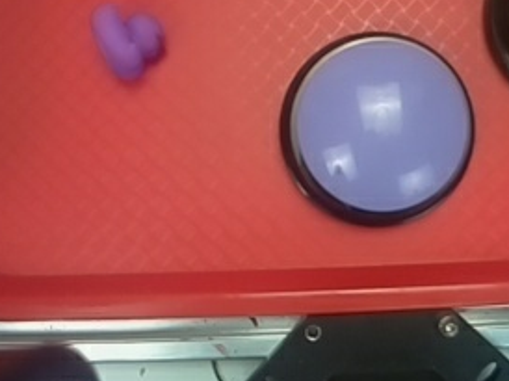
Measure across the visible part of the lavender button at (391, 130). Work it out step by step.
Actual span ≈ 7.8 cm
Edges: (287, 130), (472, 130)
Apparent span = 472 - 287 = 185 px
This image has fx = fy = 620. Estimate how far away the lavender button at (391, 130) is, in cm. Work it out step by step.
Distance from the camera = focal length * actual span / apparent span = 620 * 7.8 / 185 = 26.1 cm
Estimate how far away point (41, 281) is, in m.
0.274
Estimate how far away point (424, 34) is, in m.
0.289
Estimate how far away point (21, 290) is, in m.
0.269
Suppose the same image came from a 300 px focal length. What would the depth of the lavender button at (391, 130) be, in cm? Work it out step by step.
Distance from the camera = focal length * actual span / apparent span = 300 * 7.8 / 185 = 12.6 cm
